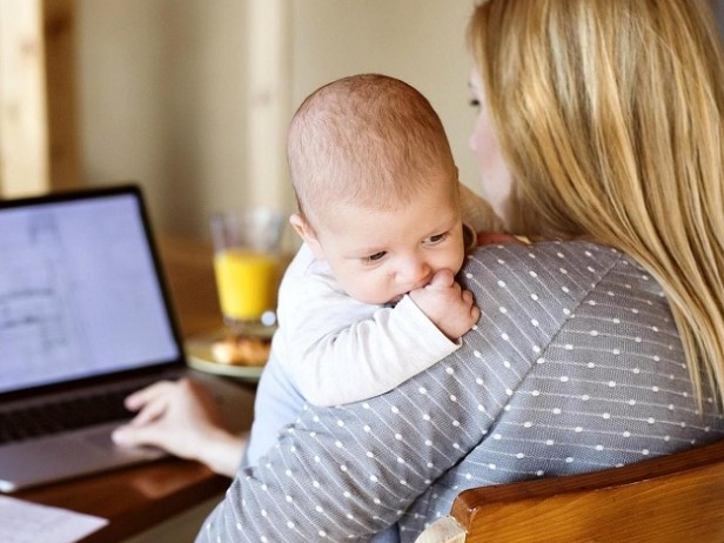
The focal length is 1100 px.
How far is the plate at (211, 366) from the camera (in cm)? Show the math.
Endpoints: (185, 346), (264, 363)
Actual size ≈ 11.5 cm
Size in the image = √((264 − 185)² + (363 − 346)²) = 81 px
Depth = focal length × actual size ÷ size in the image = 1100 × 11.5 ÷ 81 = 156.2 cm
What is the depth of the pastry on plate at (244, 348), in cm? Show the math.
Endpoints: (211, 348), (269, 352)
Actual size ≈ 8.2 cm
Size in the image = √((269 − 211)² + (352 − 348)²) = 58 px
Depth = focal length × actual size ÷ size in the image = 1100 × 8.2 ÷ 58 = 155.5 cm
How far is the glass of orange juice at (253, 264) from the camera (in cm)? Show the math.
Endpoints: (253, 208), (253, 334)
Actual size ≈ 19.5 cm
Size in the image = 334 − 208 = 126 px
Depth = focal length × actual size ÷ size in the image = 1100 × 19.5 ÷ 126 = 170.2 cm
